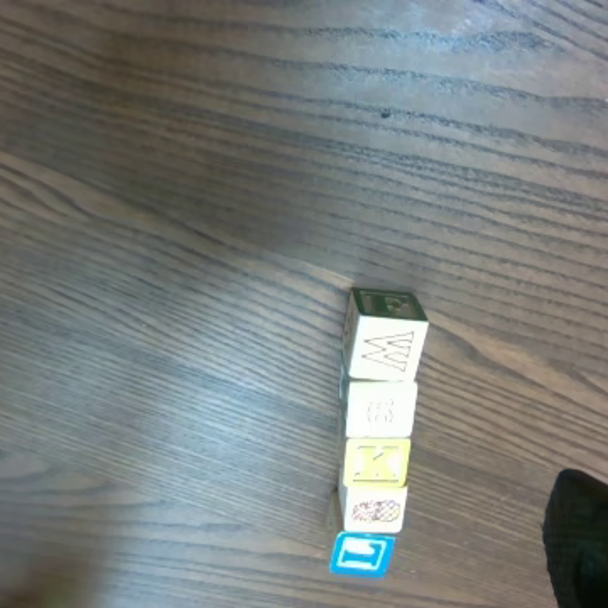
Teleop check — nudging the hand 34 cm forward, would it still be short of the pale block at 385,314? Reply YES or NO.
NO
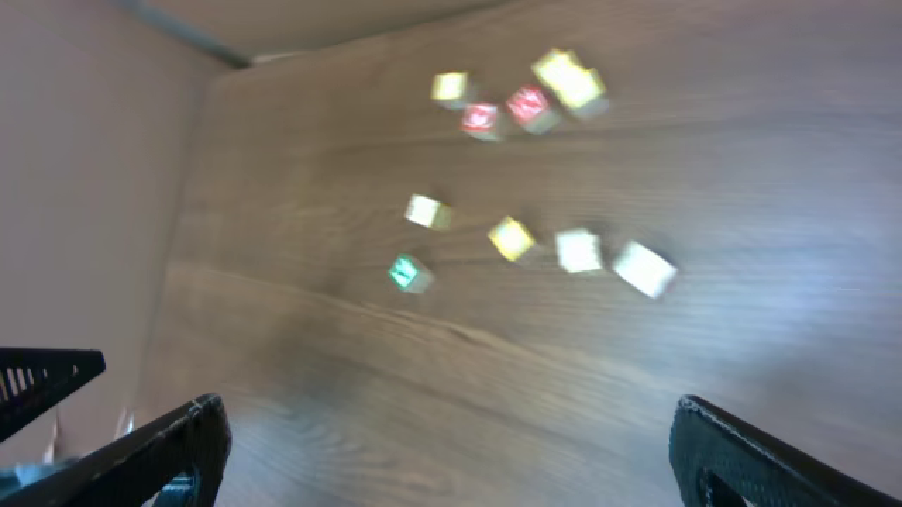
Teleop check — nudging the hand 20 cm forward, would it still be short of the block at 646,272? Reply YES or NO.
YES
